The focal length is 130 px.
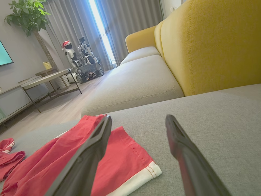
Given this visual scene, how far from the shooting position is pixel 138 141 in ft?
0.969

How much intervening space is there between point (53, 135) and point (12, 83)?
2824 millimetres

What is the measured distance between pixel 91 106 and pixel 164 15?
3117 millimetres

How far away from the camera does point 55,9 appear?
354.6 cm

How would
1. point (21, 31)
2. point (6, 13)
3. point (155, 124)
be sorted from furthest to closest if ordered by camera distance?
point (21, 31)
point (6, 13)
point (155, 124)

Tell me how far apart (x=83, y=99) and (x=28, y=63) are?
1.818 meters

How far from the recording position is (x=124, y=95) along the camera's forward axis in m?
0.695

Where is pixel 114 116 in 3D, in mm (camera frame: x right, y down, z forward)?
(-55, 63, 464)

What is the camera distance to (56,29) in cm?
371.0

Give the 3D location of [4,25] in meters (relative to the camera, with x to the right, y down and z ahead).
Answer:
(-2.436, -1.400, 2.662)

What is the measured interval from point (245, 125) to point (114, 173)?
0.267 meters

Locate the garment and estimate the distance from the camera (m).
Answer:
(125, 160), 0.242 m

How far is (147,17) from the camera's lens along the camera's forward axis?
11.038ft

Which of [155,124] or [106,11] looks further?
[106,11]

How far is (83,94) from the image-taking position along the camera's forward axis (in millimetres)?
2382

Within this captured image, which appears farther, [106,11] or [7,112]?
[106,11]

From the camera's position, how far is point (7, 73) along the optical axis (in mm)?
2487

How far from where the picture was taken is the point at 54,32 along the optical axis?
3.726m
